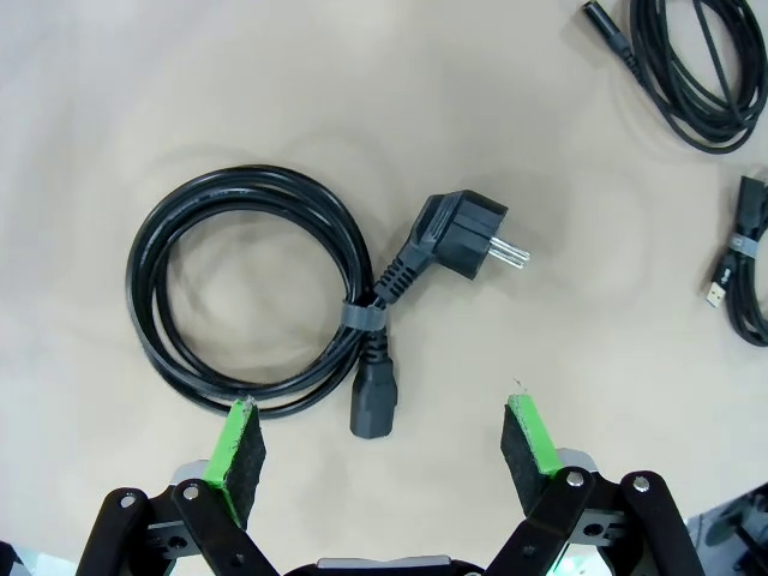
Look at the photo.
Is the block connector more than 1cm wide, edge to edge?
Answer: yes
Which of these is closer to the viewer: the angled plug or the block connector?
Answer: angled plug
